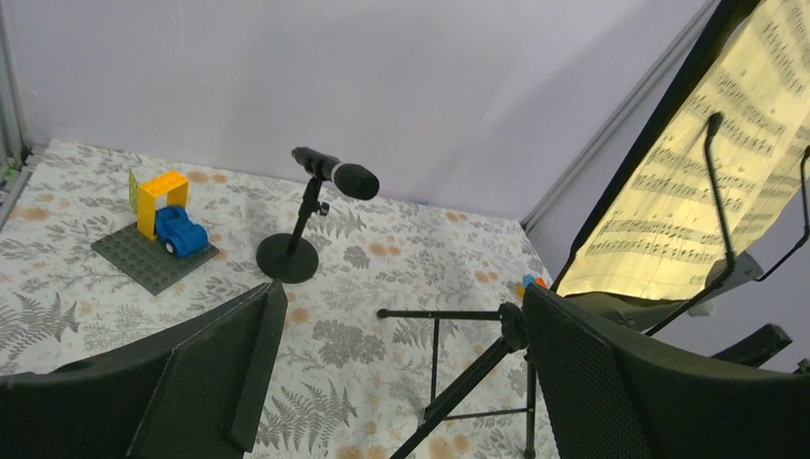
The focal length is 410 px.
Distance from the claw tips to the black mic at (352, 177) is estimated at 15.7 inches.
